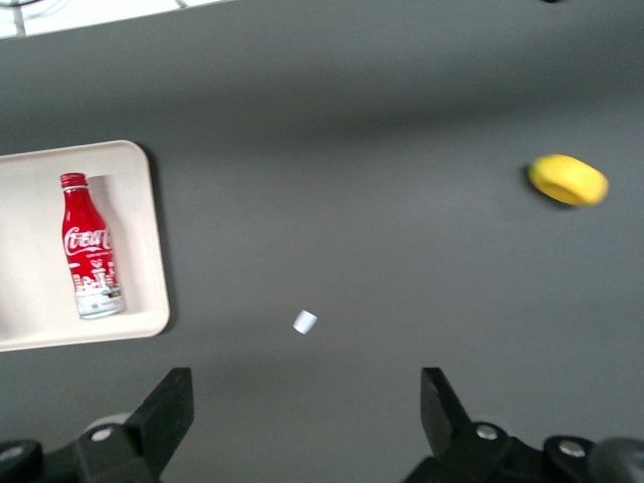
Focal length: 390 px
(1) how about pixel (301, 377), is it farther than 20 centimeters from the camera
Solution: Yes
(2) Pixel (28, 436) is how far from the camera?
Solution: 55.4 centimeters
(3) Camera-to-pixel (96, 356) range?
Solution: 54.3 centimeters
(4) distance from camera to pixel (377, 51)?
Solution: 50.1 centimeters
(5) How far from the camera would you say pixel (233, 264) is?
Solution: 52.5 centimeters
(6) Depth estimate for pixel (253, 309), please.
Solution: 52.8 centimeters
(7) Estimate the distance that separates pixel (371, 55) and pixel (253, 309).
Solution: 37.1 centimeters
